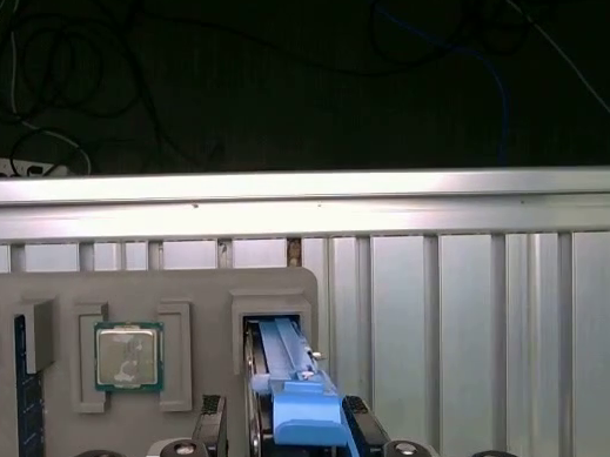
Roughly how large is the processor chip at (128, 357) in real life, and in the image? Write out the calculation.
True size ~ 3.6 cm
Edge pixels: (128, 323), (128, 389)
Size in the image = 389 - 323 = 66 px
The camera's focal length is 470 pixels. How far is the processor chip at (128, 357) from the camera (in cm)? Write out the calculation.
Distance = focal length * true size / size in the image = 470 * 3.6 / 66 = 25.6 cm
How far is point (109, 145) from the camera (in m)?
1.086
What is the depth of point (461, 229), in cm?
27.0
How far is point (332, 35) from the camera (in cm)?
108.3
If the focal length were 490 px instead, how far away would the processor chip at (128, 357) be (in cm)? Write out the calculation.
Distance = focal length * true size / size in the image = 490 * 3.6 / 66 = 26.7 cm
